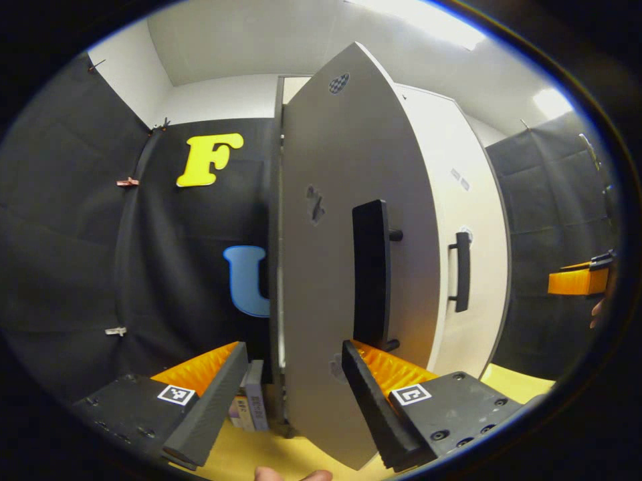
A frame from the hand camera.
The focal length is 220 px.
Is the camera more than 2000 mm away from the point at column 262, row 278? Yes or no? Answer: No
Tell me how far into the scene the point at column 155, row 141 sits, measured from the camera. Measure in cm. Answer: Approximately 79.5 cm.
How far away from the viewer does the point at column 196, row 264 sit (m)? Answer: 0.771 m.
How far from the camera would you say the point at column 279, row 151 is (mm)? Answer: 369 mm, roughly.
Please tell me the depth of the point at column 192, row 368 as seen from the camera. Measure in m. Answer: 0.083 m from the camera.
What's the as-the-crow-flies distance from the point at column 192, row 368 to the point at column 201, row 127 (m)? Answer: It comes to 1.292 m.
